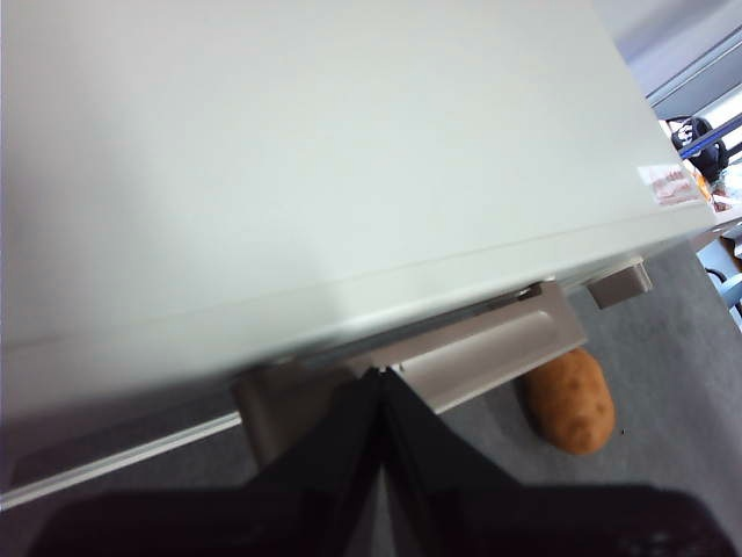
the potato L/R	Right.
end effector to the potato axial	24.3cm.
